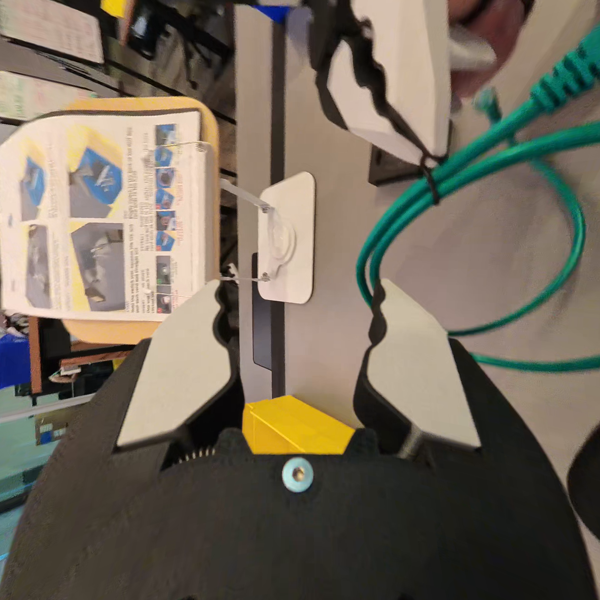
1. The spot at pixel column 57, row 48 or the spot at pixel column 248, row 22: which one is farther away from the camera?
the spot at pixel column 57, row 48
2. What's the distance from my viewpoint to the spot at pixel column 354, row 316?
370 millimeters
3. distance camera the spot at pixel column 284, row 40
463 millimeters
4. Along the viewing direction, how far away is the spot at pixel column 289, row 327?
486 millimeters
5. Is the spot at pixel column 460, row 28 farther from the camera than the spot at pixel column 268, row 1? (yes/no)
no
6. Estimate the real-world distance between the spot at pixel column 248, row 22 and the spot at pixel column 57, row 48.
1154 millimeters
